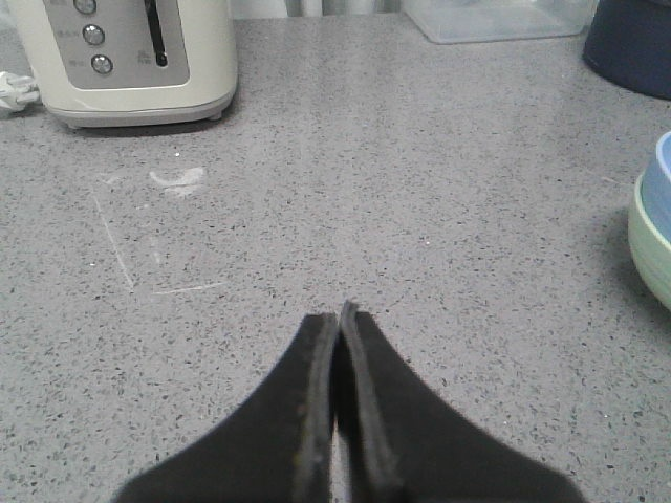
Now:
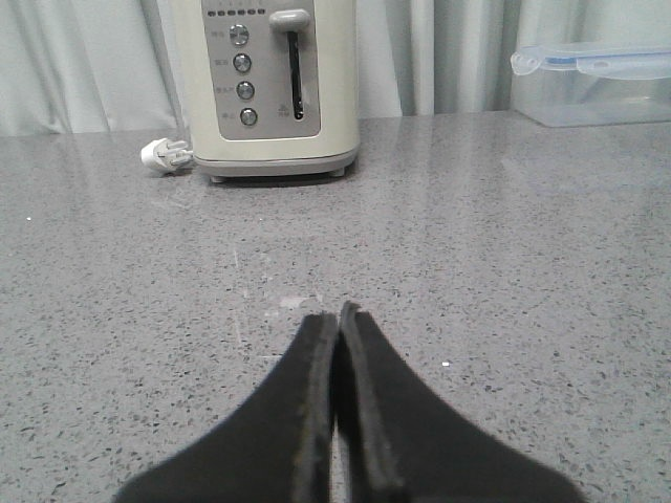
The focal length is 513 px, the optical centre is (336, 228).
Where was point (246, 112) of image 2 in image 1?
[99, 59]
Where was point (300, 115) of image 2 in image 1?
[163, 62]
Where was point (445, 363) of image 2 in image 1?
hidden
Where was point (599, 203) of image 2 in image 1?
[468, 161]
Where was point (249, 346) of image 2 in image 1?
[123, 375]
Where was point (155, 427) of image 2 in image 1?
[34, 486]
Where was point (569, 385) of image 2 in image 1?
hidden
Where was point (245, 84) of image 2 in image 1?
[92, 27]
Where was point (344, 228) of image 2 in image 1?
[221, 201]
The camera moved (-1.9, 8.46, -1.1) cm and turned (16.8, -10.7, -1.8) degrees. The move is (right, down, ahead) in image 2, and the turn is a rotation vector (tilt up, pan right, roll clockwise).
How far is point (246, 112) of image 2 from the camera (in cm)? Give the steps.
In image 1: (99, 59)
Lens distortion: small
Without the rotation = (99, 59) rotated by (-16.8, 10.7, 1.8) degrees = (219, 216)
Parallax in y = 216 − 112 = 104 px
Pixels from centre = 216 − 228 = -12 px
Depth = (focal length × move down − pixels from centre × move ahead) ÷ parallax = (513 × 8.46 − (-12) × (-1.1)) ÷ 104 = (4339.98 − 13.2) ÷ 104 = 4326.78 ÷ 104 = 41.6 cm
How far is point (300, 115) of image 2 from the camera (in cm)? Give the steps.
In image 1: (163, 62)
Lens distortion: small
Without the rotation = (163, 62) rotated by (-16.8, 10.7, 1.8) degrees = (273, 218)
Parallax in y = 218 − 115 = 103 px
Pixels from centre = 218 − 228 = -10 px
Depth = (focal length × move down − pixels from centre × move ahead) ÷ parallax = (513 × 8.46 − (-10) × (-1.1)) ÷ 103 = (4339.98 − 11) ÷ 103 = 4328.98 ÷ 103 = 42.0 cm
